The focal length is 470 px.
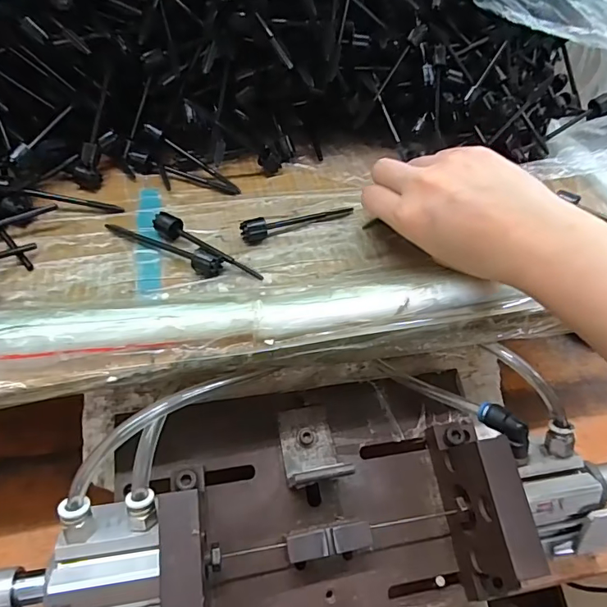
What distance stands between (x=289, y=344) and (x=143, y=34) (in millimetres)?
232

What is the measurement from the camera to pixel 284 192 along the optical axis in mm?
362

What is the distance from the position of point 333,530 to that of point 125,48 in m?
0.344

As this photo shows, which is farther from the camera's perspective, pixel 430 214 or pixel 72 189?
pixel 72 189

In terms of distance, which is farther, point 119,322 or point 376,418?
point 376,418

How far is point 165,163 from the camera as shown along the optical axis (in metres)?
0.357

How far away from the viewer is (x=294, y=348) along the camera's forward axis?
10.55 inches

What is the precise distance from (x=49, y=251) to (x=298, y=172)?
7.59 inches

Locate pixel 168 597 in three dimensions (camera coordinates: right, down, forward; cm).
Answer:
(-6.3, 13.7, 21.7)

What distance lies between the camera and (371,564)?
295 mm

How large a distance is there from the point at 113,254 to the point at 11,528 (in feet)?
0.675

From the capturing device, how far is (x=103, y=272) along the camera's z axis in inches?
11.56

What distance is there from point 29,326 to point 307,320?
0.145m

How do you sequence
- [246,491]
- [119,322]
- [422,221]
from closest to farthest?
[119,322], [422,221], [246,491]

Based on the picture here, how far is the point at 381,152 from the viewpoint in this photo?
1.318ft

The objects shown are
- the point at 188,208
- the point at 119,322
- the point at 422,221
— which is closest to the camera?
the point at 119,322

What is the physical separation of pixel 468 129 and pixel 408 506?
31.9 cm

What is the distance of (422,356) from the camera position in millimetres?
372

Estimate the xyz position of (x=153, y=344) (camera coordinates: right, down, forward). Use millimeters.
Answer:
(-80, 22, 250)

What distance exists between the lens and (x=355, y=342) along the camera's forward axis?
0.896 ft

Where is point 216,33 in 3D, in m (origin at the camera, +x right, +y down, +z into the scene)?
(-0.061, -0.190, 0.328)

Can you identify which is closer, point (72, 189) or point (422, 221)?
point (422, 221)

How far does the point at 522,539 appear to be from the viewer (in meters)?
0.246
